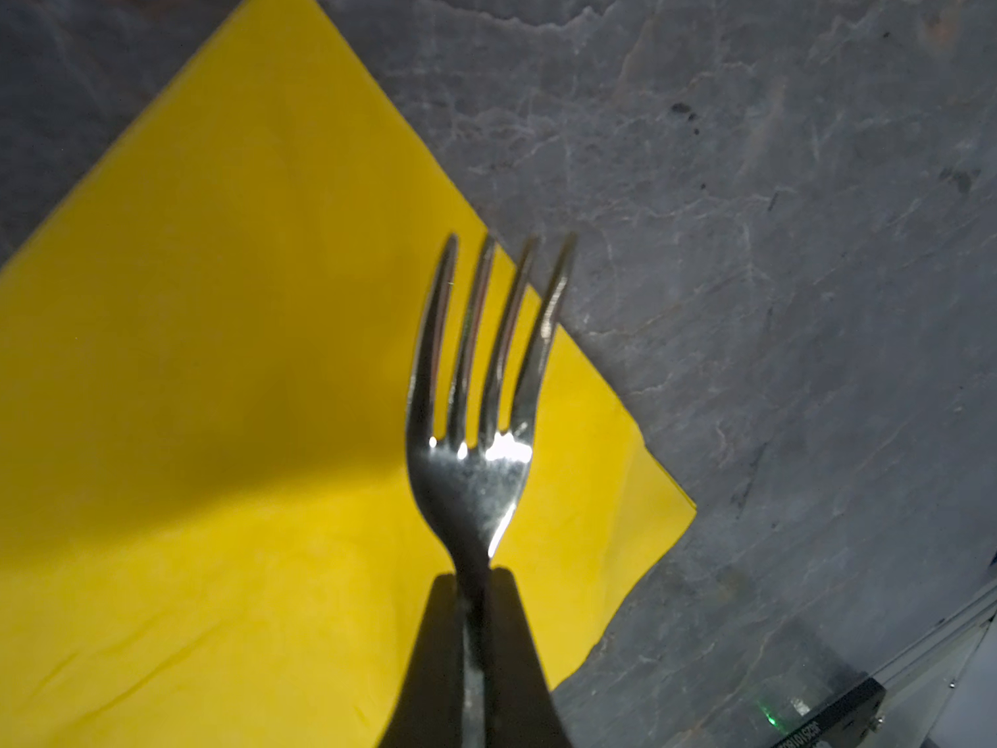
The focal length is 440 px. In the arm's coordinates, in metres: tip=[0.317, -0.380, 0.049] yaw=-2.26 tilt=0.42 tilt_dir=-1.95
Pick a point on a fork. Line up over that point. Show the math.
Fork: at (464, 480)
Going straight down, the gripper lands at: (414, 514)
Offset right in the picture ≈ 0.000 m
Offset up in the picture ≈ 0.031 m
Picture right, in the arm's axes = (cos(yaw), sin(yaw)) = (cos(-2.26), sin(-2.26)) = (-0.636, -0.772)
Picture up, in the arm's axes = (-sin(yaw), cos(yaw)) = (0.772, -0.636)
Move = offset right × picture right + offset up × picture up = 0.000 × (-0.636, -0.772) + 0.031 × (0.772, -0.636) = (0.024, -0.020) m
Target = tip + move = (0.317, -0.380) + (0.024, -0.020) = (0.341, -0.400) m
Length of the move = √(0.024² + (-0.020)²) = 0.031 m
Lined up before moving (within 0.02 m)? 0.031 ≥ 0.02, so no
